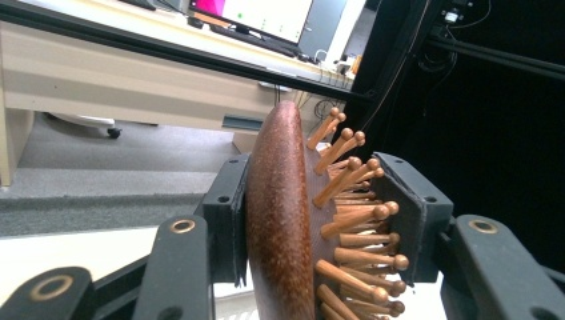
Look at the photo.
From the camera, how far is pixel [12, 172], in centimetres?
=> 111.0 cm
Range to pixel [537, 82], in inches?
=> 38.2 in
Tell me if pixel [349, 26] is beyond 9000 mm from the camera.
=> No
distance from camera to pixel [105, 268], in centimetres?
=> 28.6 cm
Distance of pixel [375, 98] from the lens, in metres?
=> 1.301 m
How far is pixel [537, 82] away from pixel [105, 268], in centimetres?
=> 129.8 cm
